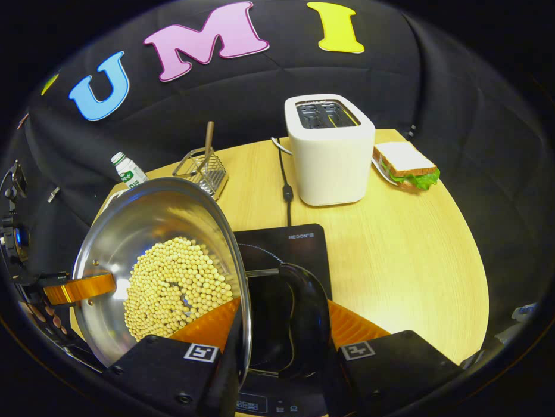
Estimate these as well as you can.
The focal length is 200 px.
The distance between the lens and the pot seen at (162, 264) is 7.8 inches.
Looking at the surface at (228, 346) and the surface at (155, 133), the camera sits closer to the surface at (228, 346).
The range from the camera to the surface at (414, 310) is 7.2 inches.
